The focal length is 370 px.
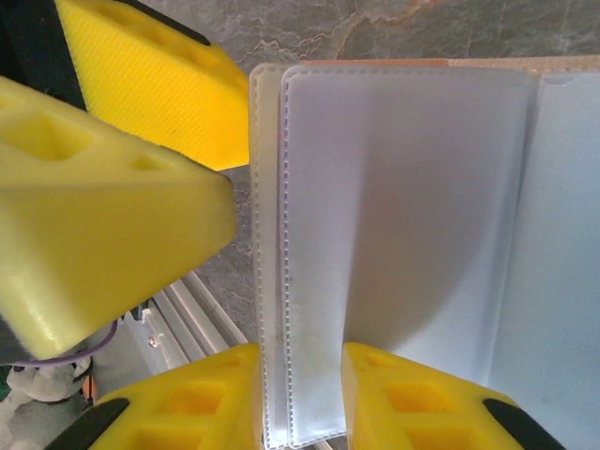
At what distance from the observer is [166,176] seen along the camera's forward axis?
0.190 feet

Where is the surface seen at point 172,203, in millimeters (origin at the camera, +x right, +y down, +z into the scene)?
(-21, -3, 59)

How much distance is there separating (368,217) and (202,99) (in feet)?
0.181

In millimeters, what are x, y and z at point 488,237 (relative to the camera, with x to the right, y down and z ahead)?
(43, 4, 85)

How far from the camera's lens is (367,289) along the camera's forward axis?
84mm

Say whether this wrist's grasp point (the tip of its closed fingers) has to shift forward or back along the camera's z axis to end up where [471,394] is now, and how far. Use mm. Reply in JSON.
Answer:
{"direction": "back", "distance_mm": 29}

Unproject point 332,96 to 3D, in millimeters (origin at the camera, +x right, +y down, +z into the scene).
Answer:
(5, -24, 69)

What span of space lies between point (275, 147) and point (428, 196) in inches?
1.35

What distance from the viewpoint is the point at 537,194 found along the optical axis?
80 mm

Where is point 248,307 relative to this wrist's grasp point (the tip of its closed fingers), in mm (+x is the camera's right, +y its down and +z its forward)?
(-31, 12, 109)

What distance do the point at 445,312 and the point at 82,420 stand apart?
77mm

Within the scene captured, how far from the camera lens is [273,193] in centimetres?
7.4

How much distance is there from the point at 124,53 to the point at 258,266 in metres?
0.066

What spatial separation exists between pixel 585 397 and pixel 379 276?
0.052 meters

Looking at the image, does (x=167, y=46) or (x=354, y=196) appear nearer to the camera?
(x=354, y=196)

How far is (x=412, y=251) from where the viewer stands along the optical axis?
0.082 meters

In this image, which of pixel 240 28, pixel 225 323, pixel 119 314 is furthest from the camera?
pixel 225 323

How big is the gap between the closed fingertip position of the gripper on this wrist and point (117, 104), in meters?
0.086

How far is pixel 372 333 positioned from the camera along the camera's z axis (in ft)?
0.288

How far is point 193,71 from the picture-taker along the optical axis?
94mm

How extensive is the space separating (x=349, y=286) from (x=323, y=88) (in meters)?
0.042

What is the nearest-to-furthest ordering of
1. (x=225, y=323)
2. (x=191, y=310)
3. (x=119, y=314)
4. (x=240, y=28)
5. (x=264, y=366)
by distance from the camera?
1. (x=119, y=314)
2. (x=264, y=366)
3. (x=240, y=28)
4. (x=225, y=323)
5. (x=191, y=310)

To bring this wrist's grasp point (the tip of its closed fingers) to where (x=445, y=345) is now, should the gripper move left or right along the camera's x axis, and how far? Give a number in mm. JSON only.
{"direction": "right", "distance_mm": 36}

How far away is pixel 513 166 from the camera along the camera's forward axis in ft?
0.263

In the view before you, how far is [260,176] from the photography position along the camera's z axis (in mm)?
73

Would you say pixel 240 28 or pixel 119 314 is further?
pixel 240 28

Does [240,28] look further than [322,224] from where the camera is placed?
Yes
